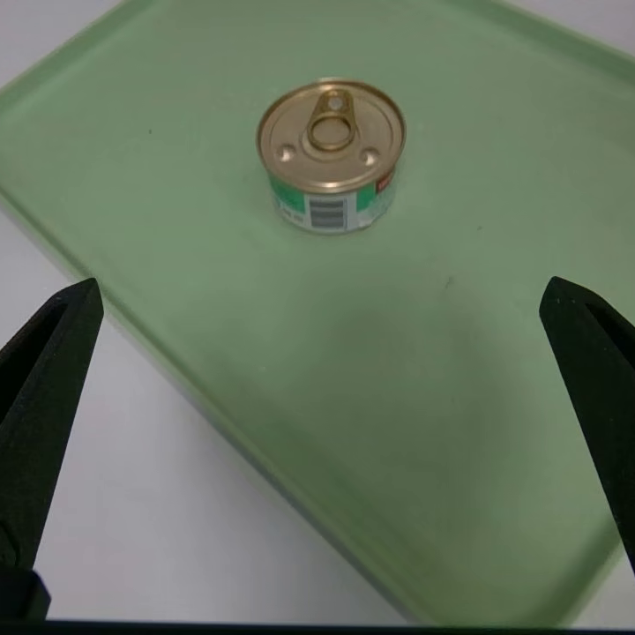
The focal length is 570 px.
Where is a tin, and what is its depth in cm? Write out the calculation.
Position in the image: (332, 156)
Endpoints: (330, 79), (330, 232)
Size in pixels = 232 − 79 = 153 px
Physical size ≈ 7.1 cm
Distance from the camera = focal length × physical size / size in pixels = 570 × 7.1 / 153 = 26.5 cm
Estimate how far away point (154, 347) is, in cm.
25.4
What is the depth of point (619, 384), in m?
0.089
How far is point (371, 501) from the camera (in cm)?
21.7
